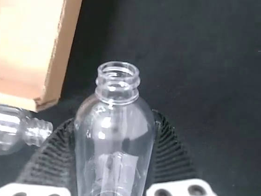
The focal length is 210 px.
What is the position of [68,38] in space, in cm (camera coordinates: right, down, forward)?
(-4.5, -4.3, 15.2)

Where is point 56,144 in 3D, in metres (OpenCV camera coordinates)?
(-0.036, 0.023, 0.102)

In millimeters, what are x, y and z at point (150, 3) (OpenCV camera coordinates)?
(17, -78, 176)

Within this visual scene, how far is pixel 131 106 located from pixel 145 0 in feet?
0.351

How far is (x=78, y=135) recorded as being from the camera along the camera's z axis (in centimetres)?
11.2

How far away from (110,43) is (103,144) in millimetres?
98

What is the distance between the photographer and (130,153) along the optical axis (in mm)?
112

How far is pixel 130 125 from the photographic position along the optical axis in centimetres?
11.0

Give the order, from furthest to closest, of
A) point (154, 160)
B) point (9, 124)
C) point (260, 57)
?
point (260, 57) > point (9, 124) > point (154, 160)

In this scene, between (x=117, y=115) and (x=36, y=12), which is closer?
(x=117, y=115)

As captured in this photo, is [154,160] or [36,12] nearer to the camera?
[154,160]

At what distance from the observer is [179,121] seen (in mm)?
187

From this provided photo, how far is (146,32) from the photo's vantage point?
0.178 m

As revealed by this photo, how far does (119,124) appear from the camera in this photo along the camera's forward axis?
10.8cm

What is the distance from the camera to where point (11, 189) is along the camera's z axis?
76 millimetres

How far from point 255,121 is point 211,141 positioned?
0.137ft

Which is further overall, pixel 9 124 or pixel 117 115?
pixel 9 124

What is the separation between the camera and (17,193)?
75 millimetres

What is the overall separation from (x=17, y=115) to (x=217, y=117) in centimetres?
16.3

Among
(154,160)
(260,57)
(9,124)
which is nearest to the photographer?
(154,160)

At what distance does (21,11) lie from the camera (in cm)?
16.9

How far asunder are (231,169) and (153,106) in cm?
9.0

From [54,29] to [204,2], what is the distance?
0.415 ft
